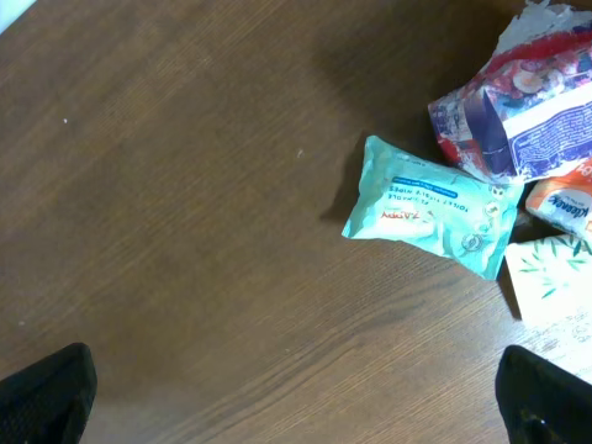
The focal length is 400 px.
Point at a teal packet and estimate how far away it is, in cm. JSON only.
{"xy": [427, 207], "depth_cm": 30.4}
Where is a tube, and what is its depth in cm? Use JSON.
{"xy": [567, 270], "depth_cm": 29.4}
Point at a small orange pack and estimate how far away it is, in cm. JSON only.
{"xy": [581, 201], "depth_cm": 28.0}
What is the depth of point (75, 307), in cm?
37.7
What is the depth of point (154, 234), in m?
0.36
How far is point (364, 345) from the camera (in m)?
0.35
